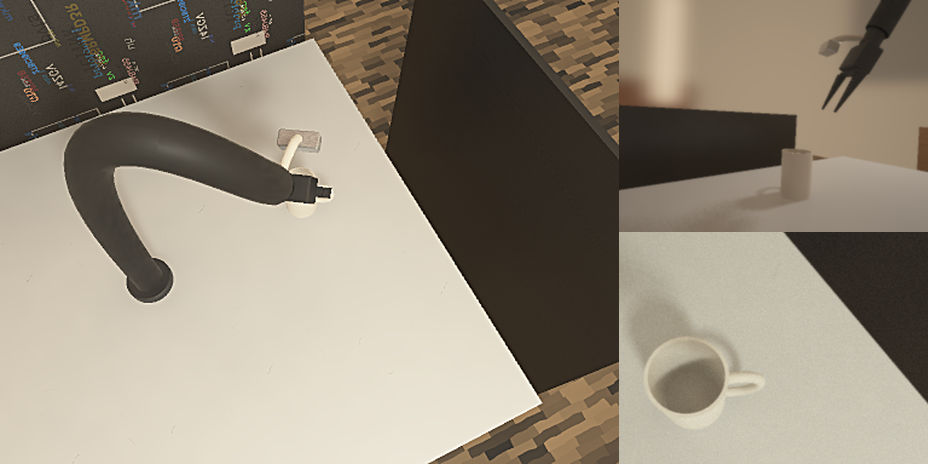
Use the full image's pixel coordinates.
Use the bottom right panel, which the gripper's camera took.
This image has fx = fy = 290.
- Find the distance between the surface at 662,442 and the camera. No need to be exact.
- 0.28 meters.
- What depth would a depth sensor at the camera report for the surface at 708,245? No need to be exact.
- 0.38 meters.
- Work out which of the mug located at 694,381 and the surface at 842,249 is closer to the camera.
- The mug located at 694,381.
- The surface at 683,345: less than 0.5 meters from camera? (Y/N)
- Y.
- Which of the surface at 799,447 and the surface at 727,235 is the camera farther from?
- The surface at 727,235.
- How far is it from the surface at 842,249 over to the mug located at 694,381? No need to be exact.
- 0.60 meters.
